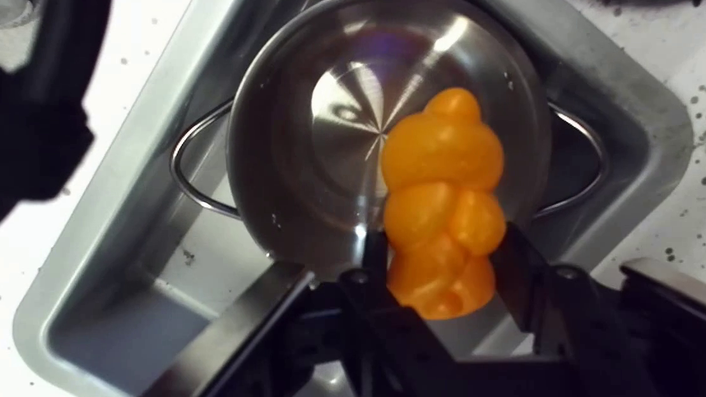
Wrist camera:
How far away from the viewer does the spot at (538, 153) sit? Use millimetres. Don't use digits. one hundred sixty-five millimetres
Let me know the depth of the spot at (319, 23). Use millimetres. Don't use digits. one hundred fifty-three millimetres
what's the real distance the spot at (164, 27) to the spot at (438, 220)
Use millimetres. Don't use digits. one hundred nine millimetres
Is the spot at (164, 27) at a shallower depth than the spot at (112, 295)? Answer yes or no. yes
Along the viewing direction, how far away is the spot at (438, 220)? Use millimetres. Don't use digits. one hundred forty-three millimetres
